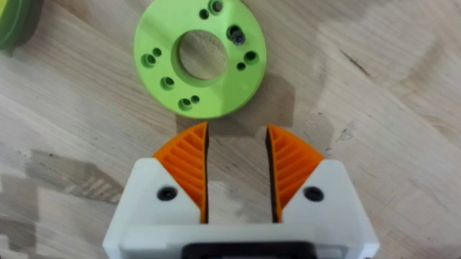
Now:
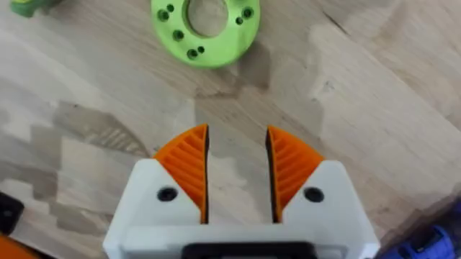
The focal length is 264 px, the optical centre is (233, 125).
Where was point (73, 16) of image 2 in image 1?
[42, 58]
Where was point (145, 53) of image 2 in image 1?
[129, 98]
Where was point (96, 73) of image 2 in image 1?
[73, 119]
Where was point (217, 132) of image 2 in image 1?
[215, 182]
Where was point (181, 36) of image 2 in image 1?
[172, 83]
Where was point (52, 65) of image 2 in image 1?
[21, 111]
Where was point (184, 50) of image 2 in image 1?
[175, 100]
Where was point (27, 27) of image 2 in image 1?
out of view
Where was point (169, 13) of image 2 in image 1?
[156, 58]
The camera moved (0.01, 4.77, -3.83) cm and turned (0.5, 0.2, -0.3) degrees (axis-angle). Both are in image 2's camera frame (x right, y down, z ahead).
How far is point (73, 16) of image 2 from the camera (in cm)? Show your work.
Same point in image 1: (42, 58)
Lens distortion: small
Without the rotation = (42, 58) rotated by (-0.5, -0.2, 0.3) degrees = (41, 59)
Parallax in y = 59 - 16 = 43 px
Pixels from centre = 59 - 125 = -66 px
Depth = (focal length * move down - pixels from centre * move ahead) / parallax = (264 * 4.77 - (-66) * (-3.83)) / 43 = (1259.28 - 252.78) / 43 = 1006.5 / 43 = 23.4 cm
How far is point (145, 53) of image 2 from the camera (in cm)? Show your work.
Same point in image 1: (129, 98)
Lens distortion: small
Without the rotation = (129, 98) rotated by (-0.5, -0.2, 0.3) degrees = (128, 100)
Parallax in y = 100 - 53 = 47 px
Pixels from centre = 100 - 125 = -25 px
Depth = (focal length * move down - pixels from centre * move ahead) / parallax = (264 * 4.77 - (-25) * (-3.83)) / 47 = (1259.28 - 95.75) / 47 = 1163.53 / 47 = 24.8 cm
